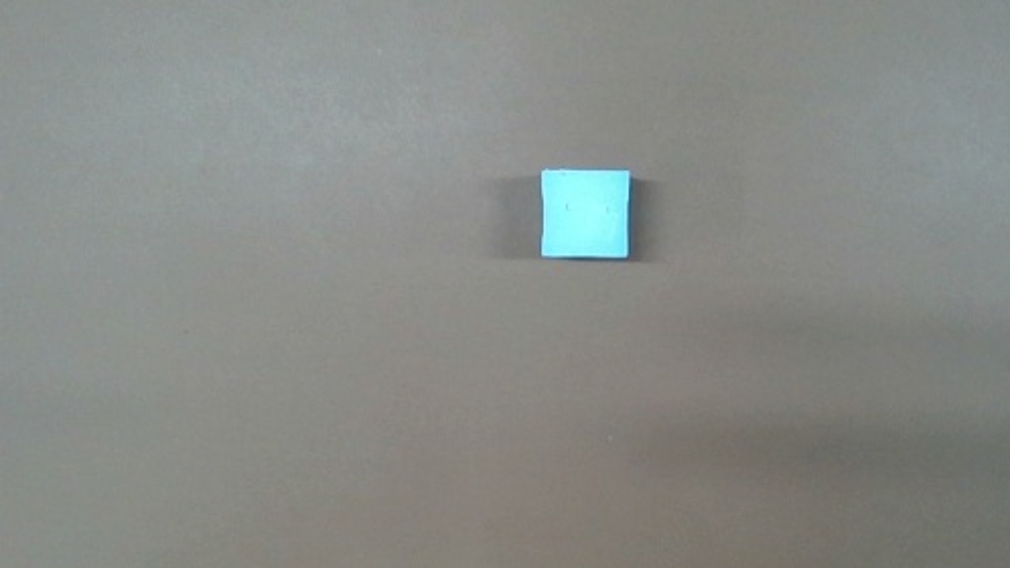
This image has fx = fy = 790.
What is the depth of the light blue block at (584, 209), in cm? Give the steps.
True span ≈ 5.9 cm
Edges: (583, 255), (586, 170)
Span in the image = √((586 - 583)² + (255 - 170)²) = 85 px
Distance = focal length × true span / span in the image = 790 × 5.9 / 85 = 54.8 cm
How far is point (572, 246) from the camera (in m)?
0.55
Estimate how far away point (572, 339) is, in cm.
62.4
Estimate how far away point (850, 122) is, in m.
0.59
